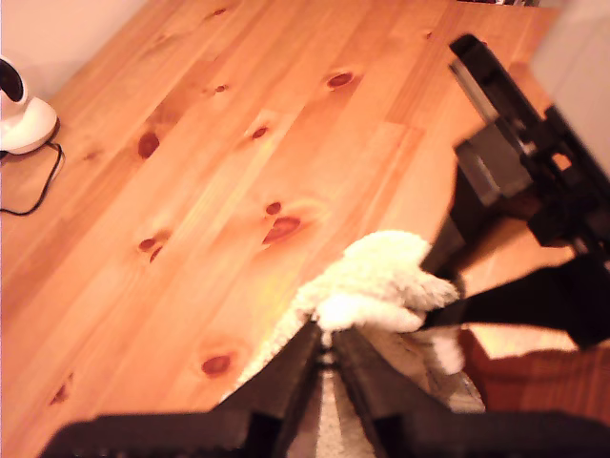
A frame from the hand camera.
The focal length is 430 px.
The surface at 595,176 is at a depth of 13.5 cm.
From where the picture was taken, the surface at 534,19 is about 46.9 cm away.
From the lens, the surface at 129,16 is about 67.5 cm away.
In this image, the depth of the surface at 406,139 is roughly 42.2 cm.
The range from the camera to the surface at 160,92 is 55.2 cm.
